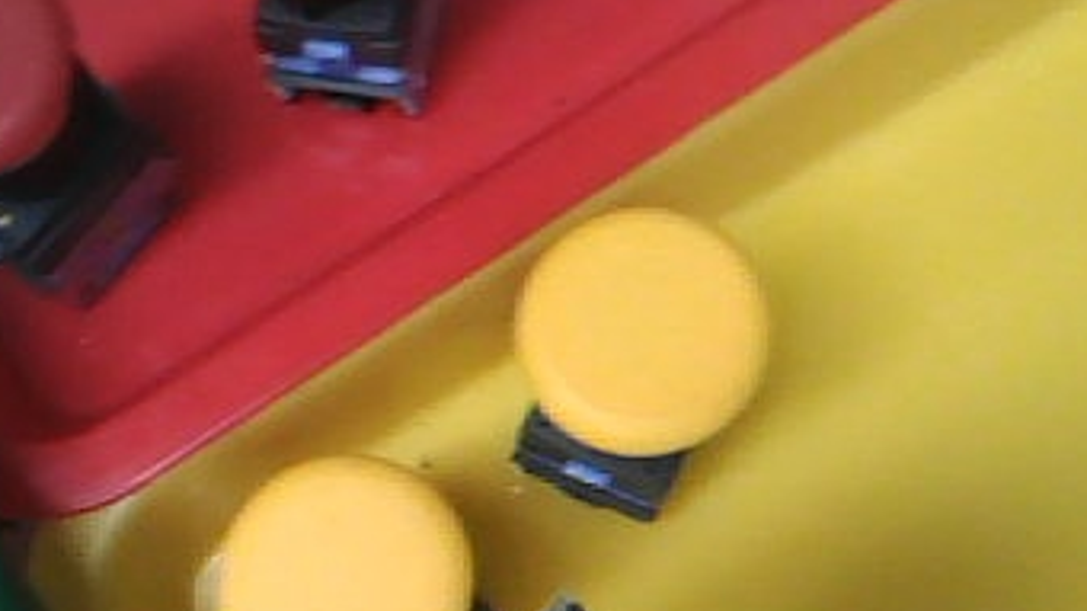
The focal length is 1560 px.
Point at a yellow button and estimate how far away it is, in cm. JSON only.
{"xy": [644, 311], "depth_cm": 23.6}
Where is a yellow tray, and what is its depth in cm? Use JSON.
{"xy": [1040, 593], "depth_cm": 29.3}
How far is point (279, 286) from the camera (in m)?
0.316
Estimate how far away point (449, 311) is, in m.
0.290
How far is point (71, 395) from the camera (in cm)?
31.4
